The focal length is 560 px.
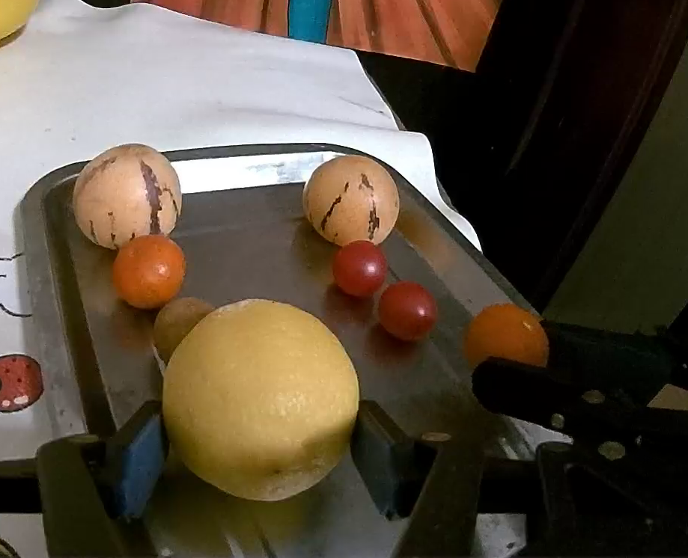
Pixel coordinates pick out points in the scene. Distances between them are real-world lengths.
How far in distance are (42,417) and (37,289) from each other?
0.056 m

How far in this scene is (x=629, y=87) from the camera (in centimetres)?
73.5

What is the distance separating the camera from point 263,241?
261 millimetres

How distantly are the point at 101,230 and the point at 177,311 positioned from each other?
5.6 cm

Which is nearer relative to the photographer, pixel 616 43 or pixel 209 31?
pixel 209 31

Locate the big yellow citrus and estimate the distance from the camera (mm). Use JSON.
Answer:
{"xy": [262, 401], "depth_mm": 127}

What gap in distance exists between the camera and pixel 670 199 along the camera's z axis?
2.243 ft

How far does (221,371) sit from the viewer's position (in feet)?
0.429

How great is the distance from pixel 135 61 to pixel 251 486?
1.233 ft

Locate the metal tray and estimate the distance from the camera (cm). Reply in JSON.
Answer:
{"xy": [64, 300], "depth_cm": 19.2}

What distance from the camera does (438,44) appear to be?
87.7 cm

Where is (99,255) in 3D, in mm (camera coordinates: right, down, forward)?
(-104, -10, 222)

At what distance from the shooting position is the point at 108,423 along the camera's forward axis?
0.164 m

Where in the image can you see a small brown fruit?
(183,326)

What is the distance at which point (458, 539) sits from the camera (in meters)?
0.069

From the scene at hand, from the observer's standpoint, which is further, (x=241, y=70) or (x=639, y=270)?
(x=639, y=270)

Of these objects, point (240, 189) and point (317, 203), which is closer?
point (317, 203)

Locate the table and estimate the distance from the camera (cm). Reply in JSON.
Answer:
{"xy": [120, 83], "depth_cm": 36.2}

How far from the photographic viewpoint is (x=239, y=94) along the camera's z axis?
0.394 metres

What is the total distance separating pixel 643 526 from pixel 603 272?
84.2cm

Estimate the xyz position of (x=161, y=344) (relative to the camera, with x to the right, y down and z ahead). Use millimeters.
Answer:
(-63, 23, 186)
